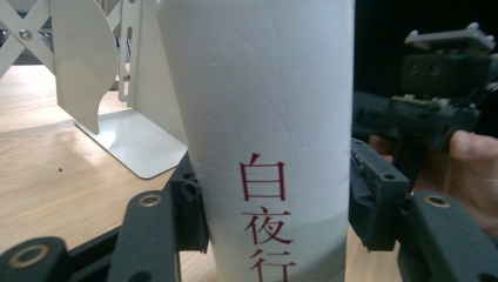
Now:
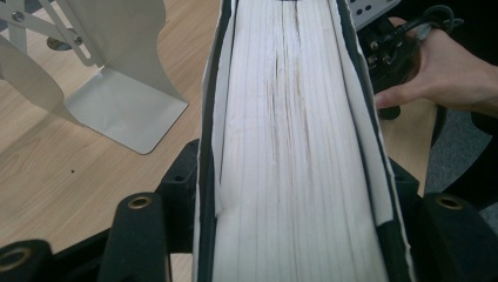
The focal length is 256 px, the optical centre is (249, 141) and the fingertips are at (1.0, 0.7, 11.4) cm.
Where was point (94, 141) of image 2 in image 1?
[96, 154]
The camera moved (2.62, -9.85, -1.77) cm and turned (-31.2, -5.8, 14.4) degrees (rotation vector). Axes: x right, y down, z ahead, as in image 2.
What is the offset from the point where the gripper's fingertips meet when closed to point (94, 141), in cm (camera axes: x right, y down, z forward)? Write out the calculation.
Same point in image 1: (96, 154)
Lens distortion: small
With the camera's turn undone = (96, 154) rotated by (31.2, 5.8, -14.4) degrees = (108, 47)
Shift in y = 47 - 141 = -94 px
Pixels from centre = 47 - 141 = -94 px
Depth = (focal length × move down - pixels from centre × move ahead) / shift = (256 × (-9.85) - (-94) × (-1.77)) / (-94) = (-2521.6 - 166.38) / (-94) = -2687.98 / (-94) = 28.6 cm
Right of the camera ≈ -17.5 cm
Down from the camera ≈ 0.0 cm
From the fingertips = (right, down, depth) - fingertips = (-17.5, 0.0, 28.6) - (1.0, 0.7, 11.4) = (-18.5, -0.7, 17.2) cm
Is that point where the fingertips would close? no
